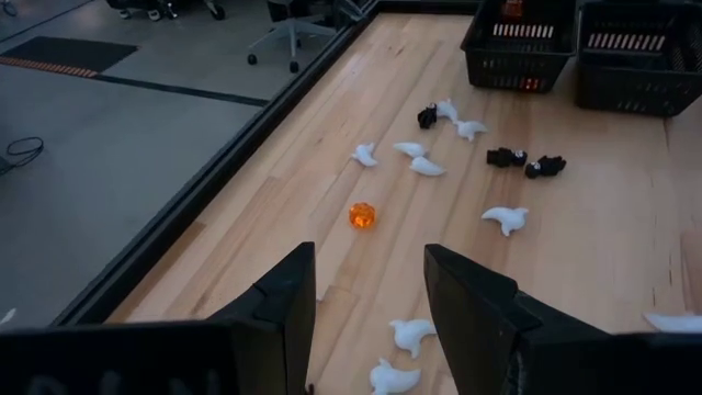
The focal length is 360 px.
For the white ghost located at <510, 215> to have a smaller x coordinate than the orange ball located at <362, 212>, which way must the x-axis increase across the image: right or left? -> left
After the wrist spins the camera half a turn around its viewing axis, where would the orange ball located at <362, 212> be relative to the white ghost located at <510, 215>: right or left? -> right
